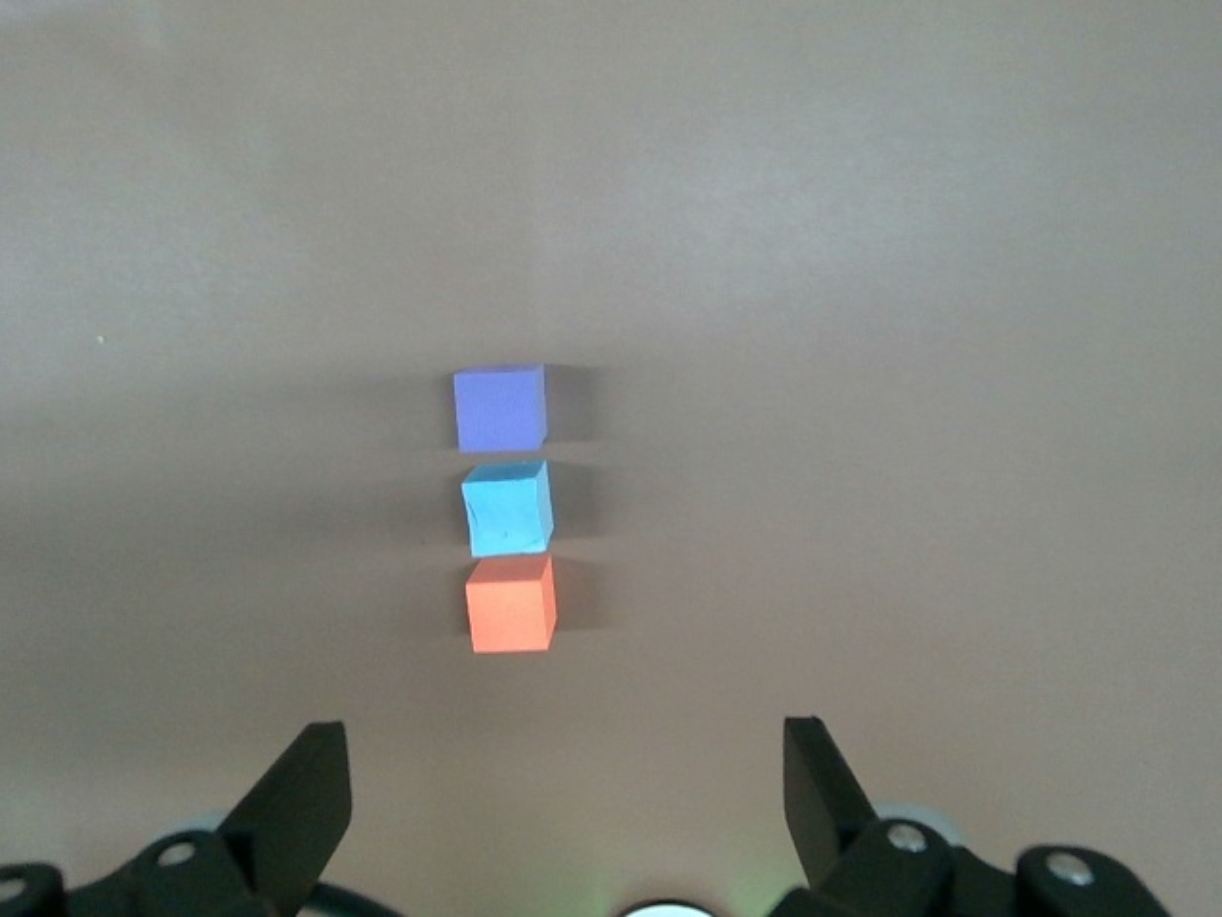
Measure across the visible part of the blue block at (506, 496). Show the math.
Physical size ≈ 7.2 cm
Edges: (504, 465), (512, 552)
Size in the image = sqrt((512 - 504)^2 + (552 - 465)^2) = 87 px
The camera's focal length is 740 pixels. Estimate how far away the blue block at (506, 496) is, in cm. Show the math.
Depth = focal length * physical size / size in the image = 740 * 7.2 / 87 = 61.2 cm
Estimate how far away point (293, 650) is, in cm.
68.5
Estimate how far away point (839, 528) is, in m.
0.629
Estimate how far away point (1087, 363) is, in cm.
58.3
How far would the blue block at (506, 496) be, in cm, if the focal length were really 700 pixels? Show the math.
Depth = focal length * physical size / size in the image = 700 * 7.2 / 87 = 57.9 cm
